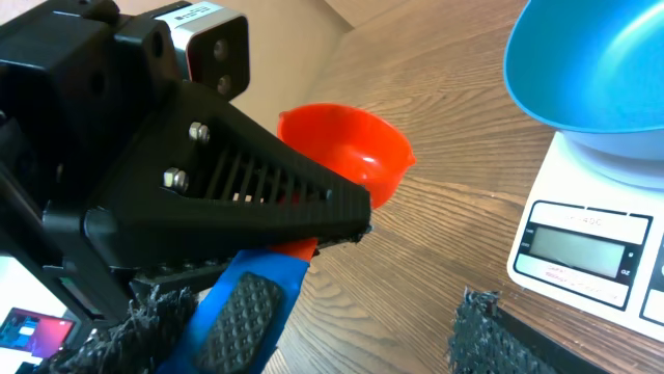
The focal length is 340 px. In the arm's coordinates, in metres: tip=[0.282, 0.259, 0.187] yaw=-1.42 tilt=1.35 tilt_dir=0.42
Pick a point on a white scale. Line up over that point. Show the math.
White scale: at (586, 256)
Spot straight below the gripper: (328, 309)
Offset right in the picture ≈ 0.039 m
Offset up in the picture ≈ 0.076 m
Picture right, in the arm's axes = (cos(yaw), sin(yaw)) = (cos(-1.42), sin(-1.42)) = (0.150, -0.989)
Picture up, in the arm's axes = (-sin(yaw), cos(yaw)) = (0.989, 0.150)
Move = offset right × picture right + offset up × picture up = 0.039 × (0.150, -0.989) + 0.076 × (0.989, 0.150) = (0.081, -0.027) m
Target = tip + move = (0.282, 0.259) + (0.081, -0.027) = (0.363, 0.232) m
Length of the move = √(0.081² + (-0.027)²) = 0.085 m
Lined up before moving (within 0.02 m)? 0.085 ≥ 0.02, so no
